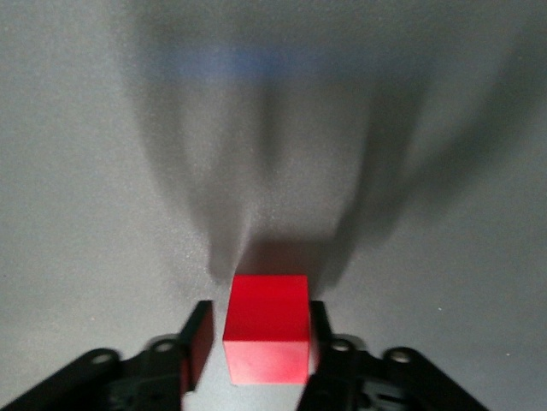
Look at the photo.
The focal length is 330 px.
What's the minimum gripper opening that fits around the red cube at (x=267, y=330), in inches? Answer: 1.3 inches
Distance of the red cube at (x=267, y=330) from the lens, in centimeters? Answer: 12.9 centimeters
